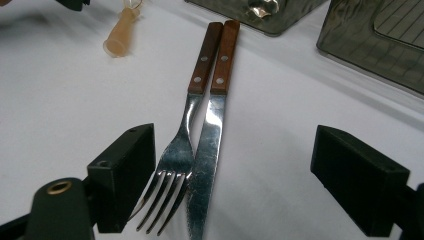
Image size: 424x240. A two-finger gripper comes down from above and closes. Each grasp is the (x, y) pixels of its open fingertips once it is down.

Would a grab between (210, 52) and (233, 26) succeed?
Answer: No

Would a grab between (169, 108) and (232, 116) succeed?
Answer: No

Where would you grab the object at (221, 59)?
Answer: [[187, 61], [246, 63]]

